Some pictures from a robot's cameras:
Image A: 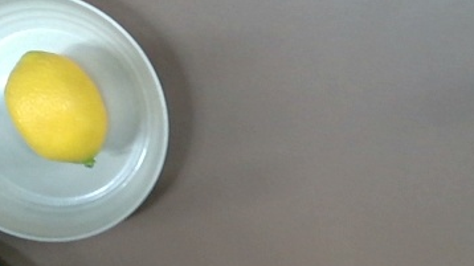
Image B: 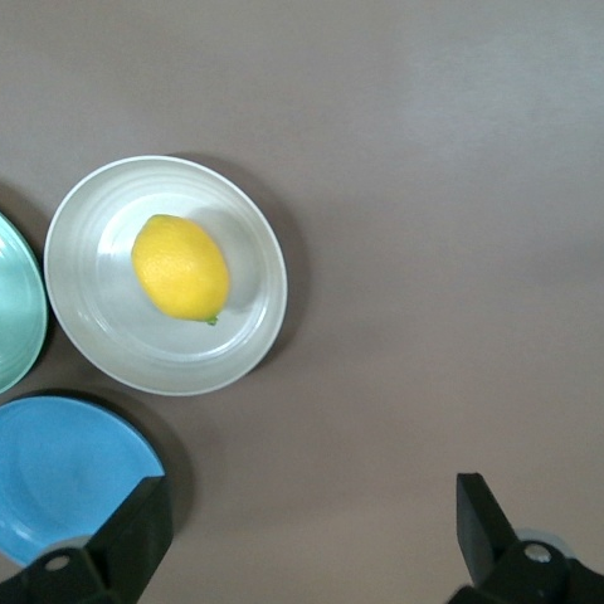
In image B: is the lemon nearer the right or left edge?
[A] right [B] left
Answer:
[B]
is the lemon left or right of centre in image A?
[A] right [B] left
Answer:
[B]
